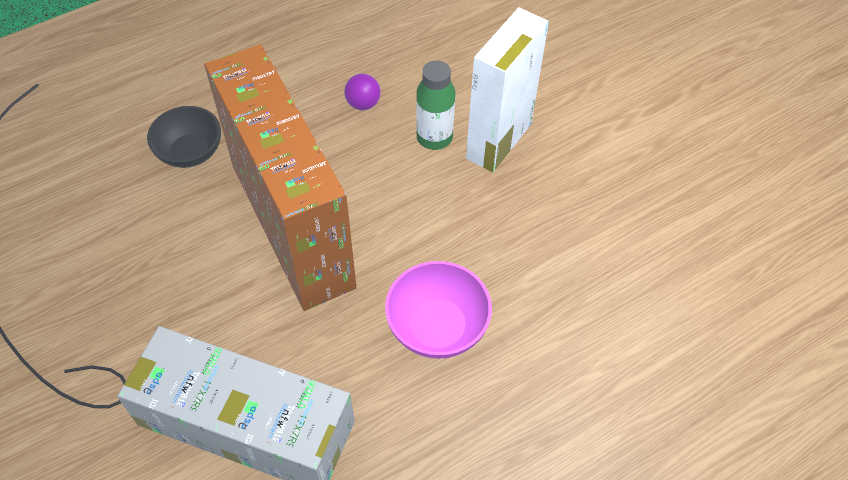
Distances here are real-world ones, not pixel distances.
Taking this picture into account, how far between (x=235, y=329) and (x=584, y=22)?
1.920 feet

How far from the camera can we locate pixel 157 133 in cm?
98.7

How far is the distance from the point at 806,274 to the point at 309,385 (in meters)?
0.53

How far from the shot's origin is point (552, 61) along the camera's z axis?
1.08 m

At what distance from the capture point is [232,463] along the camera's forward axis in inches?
31.63

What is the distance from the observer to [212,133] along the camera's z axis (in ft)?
3.27

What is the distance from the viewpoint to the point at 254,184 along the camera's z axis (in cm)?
85.0

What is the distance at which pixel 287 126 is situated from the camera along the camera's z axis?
80.4 centimetres

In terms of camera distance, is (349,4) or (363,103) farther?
(349,4)

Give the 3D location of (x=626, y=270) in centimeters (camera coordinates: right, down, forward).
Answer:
(21.1, 3.2, 91.8)

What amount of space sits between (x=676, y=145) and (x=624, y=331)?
25.4 centimetres

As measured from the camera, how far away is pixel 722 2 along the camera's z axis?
1139 millimetres

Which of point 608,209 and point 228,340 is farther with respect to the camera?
point 608,209

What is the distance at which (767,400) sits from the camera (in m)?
0.84

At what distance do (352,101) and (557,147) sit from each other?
0.24 metres

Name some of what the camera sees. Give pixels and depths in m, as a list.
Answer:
- box (238, 407): 0.759 m
- bottle (435, 106): 0.941 m

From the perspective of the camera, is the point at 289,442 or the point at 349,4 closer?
the point at 289,442

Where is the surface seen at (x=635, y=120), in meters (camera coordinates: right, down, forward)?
(0.247, -0.139, 1.029)
